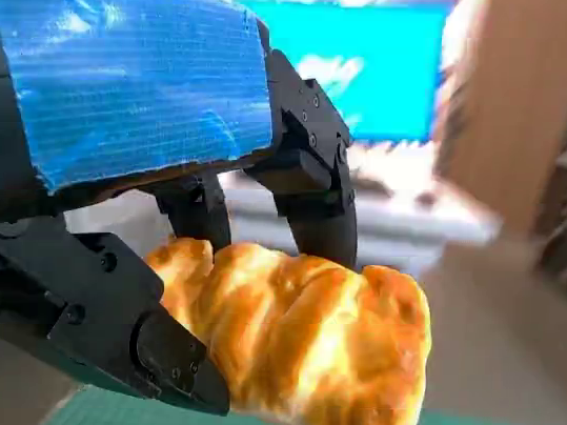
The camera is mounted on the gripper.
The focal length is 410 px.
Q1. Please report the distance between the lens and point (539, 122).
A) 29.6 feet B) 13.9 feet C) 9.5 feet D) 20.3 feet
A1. C) 9.5 feet

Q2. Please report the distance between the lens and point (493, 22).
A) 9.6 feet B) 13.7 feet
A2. A) 9.6 feet

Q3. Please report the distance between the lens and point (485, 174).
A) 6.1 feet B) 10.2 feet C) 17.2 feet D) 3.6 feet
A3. B) 10.2 feet

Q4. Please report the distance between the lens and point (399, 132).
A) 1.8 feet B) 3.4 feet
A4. B) 3.4 feet

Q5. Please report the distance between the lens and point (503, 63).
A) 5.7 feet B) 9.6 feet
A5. B) 9.6 feet

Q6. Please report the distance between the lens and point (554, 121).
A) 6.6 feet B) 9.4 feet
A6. B) 9.4 feet

